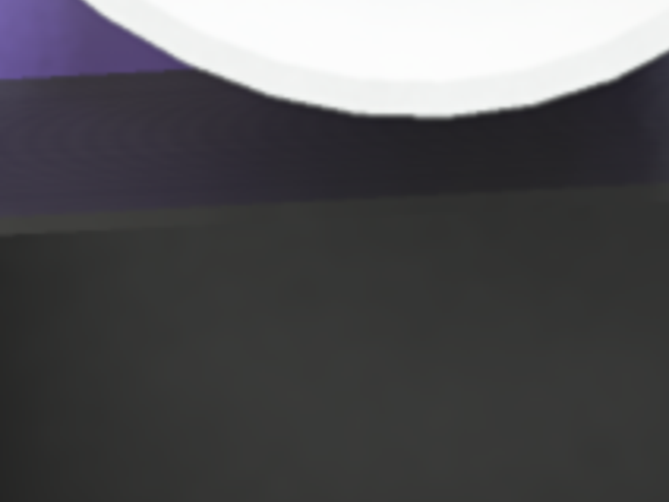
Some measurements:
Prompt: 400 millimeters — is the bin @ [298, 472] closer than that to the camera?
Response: yes

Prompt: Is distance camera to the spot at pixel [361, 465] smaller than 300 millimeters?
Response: yes

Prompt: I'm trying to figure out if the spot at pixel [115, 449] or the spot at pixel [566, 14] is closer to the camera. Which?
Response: the spot at pixel [566, 14]

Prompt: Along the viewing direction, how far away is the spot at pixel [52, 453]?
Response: around 229 millimeters

